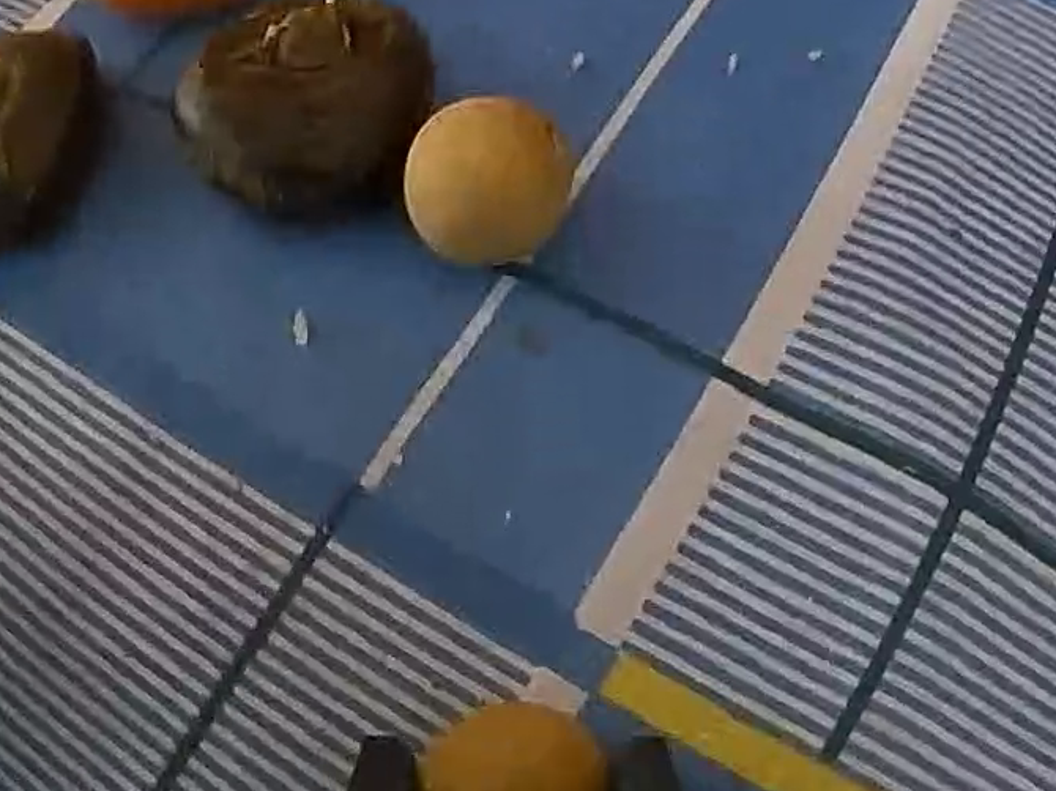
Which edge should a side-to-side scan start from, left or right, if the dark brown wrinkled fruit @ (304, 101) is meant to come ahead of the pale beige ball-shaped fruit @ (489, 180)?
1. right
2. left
2.

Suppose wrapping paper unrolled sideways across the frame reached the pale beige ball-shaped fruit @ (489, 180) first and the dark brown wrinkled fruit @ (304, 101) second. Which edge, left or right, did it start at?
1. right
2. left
1.

